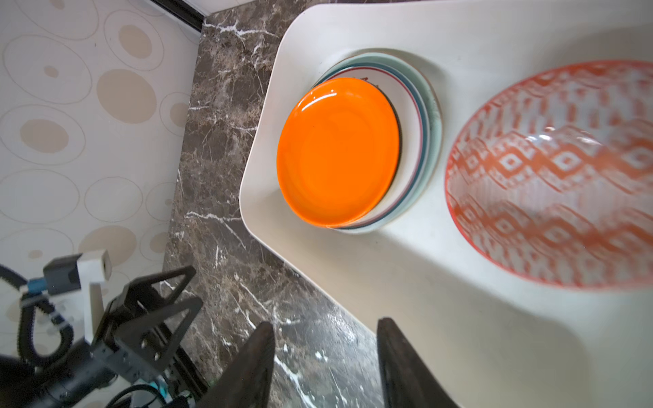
What lateral correction lines the TCP up with the red-white patterned bowl @ (549, 182) (centimetres)? Roughly is fine. Count right as positive.
+16
Tool tip moves 15 centimeters along its heading. Still short of the red-white patterned bowl @ (549, 182) afterwards?
no
Where along the depth axis is the plain orange plate @ (338, 142), counting from the camera (centimetres)? Roughly is fine.
25
So if I just push forward from here, do I pass within 5 centimeters of the plain orange plate @ (338, 142)?
yes
